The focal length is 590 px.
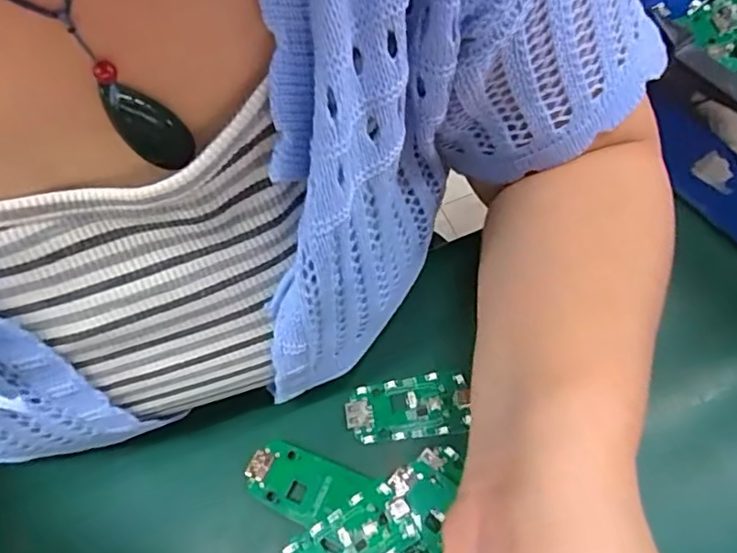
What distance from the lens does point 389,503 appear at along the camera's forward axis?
0.893ft

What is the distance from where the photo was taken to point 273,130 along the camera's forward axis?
179 millimetres

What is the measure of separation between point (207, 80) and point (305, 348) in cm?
10.5

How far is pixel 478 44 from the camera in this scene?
0.192m

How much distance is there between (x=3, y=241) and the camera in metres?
0.179

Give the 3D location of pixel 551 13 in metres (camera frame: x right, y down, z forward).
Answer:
(0.062, -0.089, 0.199)

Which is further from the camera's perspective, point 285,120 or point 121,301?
point 121,301

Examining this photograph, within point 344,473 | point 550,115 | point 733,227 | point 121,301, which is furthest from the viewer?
point 733,227

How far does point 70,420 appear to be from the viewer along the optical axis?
228 mm

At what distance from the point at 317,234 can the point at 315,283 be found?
0.070ft

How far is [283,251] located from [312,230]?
0.096 feet

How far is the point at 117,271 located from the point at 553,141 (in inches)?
6.82

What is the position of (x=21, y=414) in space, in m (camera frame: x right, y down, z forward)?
(-0.130, 0.052, 0.221)

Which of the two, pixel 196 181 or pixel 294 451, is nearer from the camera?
pixel 196 181

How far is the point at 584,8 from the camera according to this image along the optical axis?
0.679 feet

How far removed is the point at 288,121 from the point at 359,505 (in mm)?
181

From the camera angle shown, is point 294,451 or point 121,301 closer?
point 121,301

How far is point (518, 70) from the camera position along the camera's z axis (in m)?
0.212

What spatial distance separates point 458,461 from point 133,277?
17.3 cm

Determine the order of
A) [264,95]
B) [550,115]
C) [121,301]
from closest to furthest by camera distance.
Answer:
[264,95], [121,301], [550,115]

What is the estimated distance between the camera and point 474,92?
217mm

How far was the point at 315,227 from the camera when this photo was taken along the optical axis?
18.9cm

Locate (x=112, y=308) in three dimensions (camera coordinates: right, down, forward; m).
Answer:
(-0.088, 0.011, 0.203)
